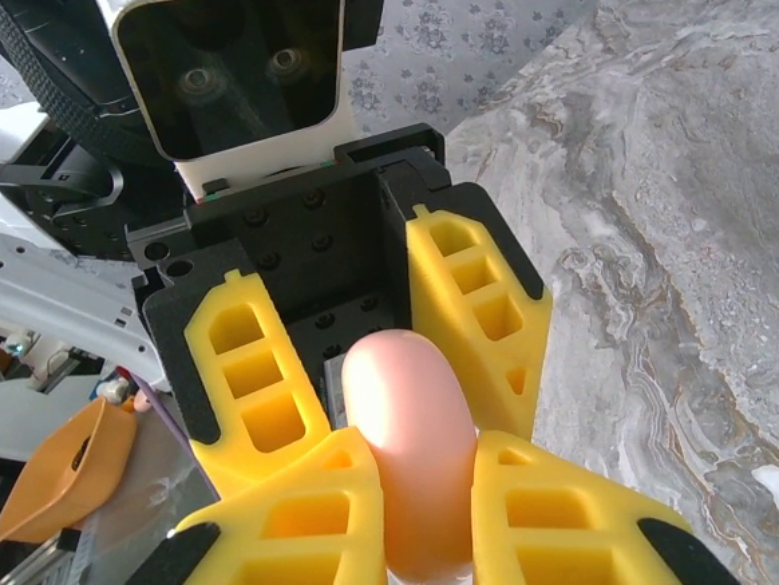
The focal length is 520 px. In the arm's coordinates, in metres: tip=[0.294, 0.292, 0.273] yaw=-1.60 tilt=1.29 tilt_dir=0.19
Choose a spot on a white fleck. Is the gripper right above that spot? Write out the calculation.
White fleck: at (776, 478)
Where the gripper would land: (426, 462)
Offset right in the picture: about 0.040 m
Offset up in the picture: about 0.068 m (as if seen from straight overhead; perspective puts the point's pixel below the landing spot)
Picture right, in the arm's axes = (cos(yaw), sin(yaw)) = (cos(-1.60), sin(-1.60)) = (-0.029, -1.000)
Picture up, in the arm's axes = (-sin(yaw), cos(yaw)) = (1.000, -0.029)
Move = offset right * picture right + offset up * picture up = 0.040 * (-0.029, -1.000) + 0.068 * (1.000, -0.029) = (0.067, -0.042) m
New position = tip + move = (0.294, 0.292) + (0.067, -0.042) = (0.361, 0.250) m
Distance to move = sqrt(0.067^2 + (-0.042)^2) = 0.079 m
Lined up (within 0.02 m)? 0.079 >= 0.02, so no
